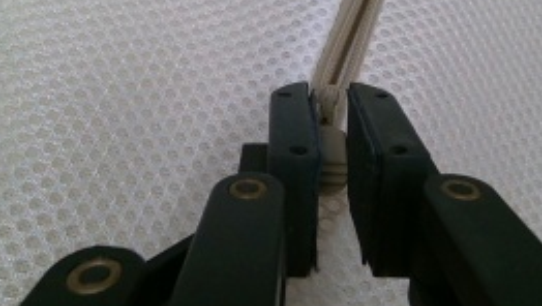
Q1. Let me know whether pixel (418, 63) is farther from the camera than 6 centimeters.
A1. Yes

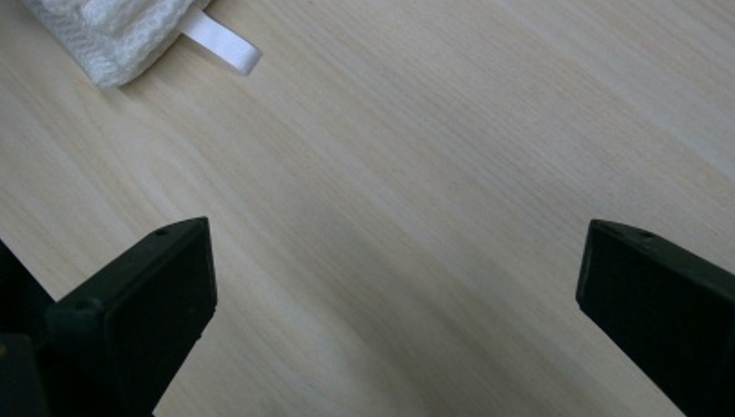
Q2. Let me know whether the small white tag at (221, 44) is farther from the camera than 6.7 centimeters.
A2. Yes

